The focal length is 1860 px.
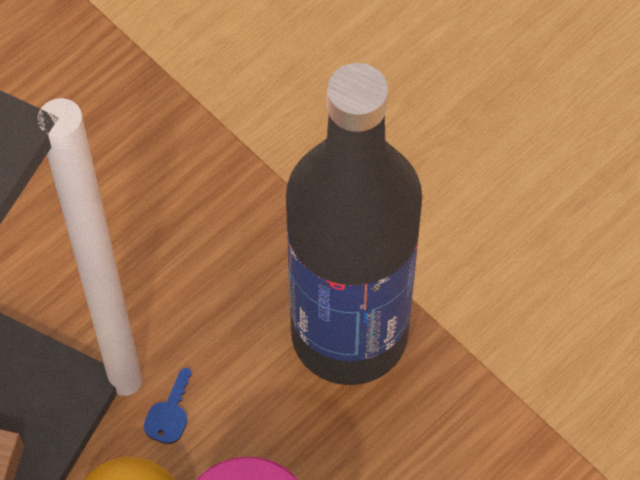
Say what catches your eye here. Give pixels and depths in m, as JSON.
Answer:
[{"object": "key", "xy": [169, 413], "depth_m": 1.168}]

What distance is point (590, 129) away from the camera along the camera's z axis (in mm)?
2156

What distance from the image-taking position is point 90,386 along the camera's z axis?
45.94 inches

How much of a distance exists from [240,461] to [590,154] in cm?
116.9

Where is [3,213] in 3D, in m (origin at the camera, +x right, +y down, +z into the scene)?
(-0.149, -0.012, 0.871)

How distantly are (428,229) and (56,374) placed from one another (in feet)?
3.204

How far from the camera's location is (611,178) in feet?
6.980

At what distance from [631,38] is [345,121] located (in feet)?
4.407

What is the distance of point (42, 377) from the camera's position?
1.170 meters

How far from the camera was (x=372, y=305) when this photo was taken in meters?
1.075

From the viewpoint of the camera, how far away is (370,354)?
1.140 meters

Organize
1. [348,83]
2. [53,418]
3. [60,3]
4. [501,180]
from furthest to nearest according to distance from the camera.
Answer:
1. [501,180]
2. [60,3]
3. [53,418]
4. [348,83]

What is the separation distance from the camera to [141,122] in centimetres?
126.7

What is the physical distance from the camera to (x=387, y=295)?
1.072m

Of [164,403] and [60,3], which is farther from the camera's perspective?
[60,3]

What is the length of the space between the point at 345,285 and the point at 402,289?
0.162 ft

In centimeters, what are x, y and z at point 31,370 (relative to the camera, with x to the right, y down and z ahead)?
(-18.2, 8.2, 117.2)
